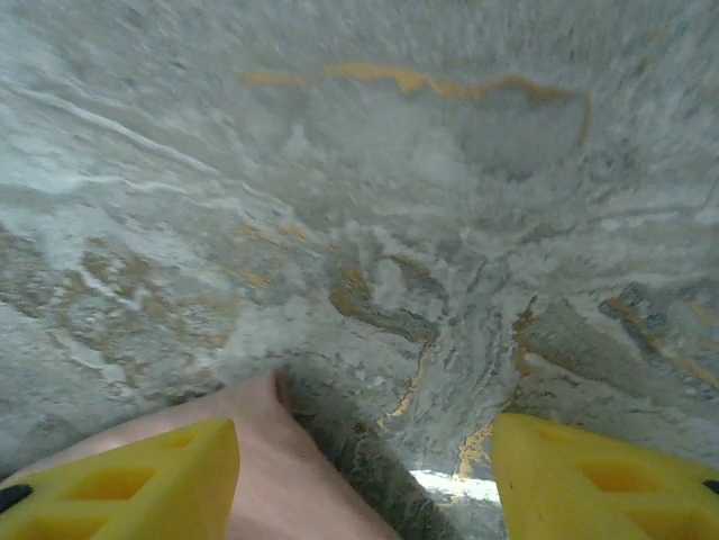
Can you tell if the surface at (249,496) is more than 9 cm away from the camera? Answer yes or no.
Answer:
yes
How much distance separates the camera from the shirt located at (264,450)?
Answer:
10.6 cm
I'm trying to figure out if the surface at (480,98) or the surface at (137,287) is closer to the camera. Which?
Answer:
the surface at (480,98)
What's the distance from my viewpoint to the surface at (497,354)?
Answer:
9.0 cm
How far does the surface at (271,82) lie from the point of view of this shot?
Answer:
9.0 cm
